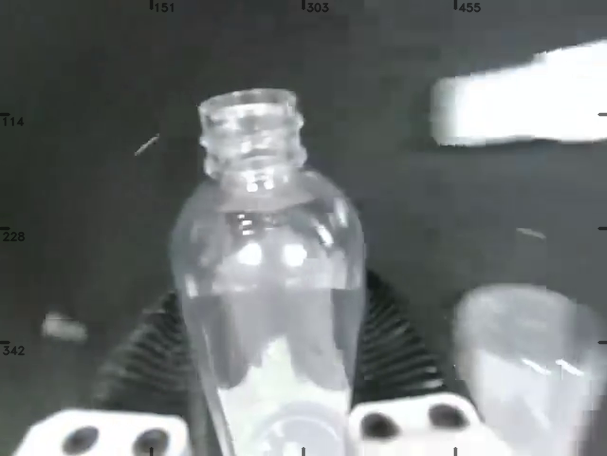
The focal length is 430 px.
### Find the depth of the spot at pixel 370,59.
10.5cm

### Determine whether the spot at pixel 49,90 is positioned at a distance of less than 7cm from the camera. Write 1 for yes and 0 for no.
0

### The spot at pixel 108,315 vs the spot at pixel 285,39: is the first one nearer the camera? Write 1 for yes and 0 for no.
0

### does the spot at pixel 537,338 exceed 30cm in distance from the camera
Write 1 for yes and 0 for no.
0

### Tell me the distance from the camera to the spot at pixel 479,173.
12.0cm

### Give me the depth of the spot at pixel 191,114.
11.2cm

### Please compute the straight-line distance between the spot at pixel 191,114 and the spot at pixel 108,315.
7.1cm

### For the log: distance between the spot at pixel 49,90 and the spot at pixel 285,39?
6.1cm

